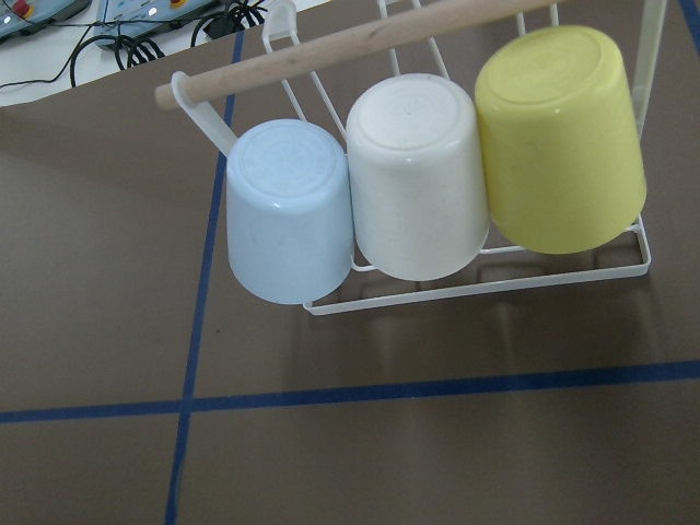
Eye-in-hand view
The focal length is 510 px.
camera-to-spot at 158,151 distance (cm) ... 52
depth difference (the spot at 605,428 farther than the spot at 251,183) (cm) ... 5
distance from the spot at 158,151 to the spot at 322,400 (cm) ... 33
the spot at 605,428 distance from the spot at 386,253 (cm) ... 16
the spot at 162,479 camera distance (cm) ... 37
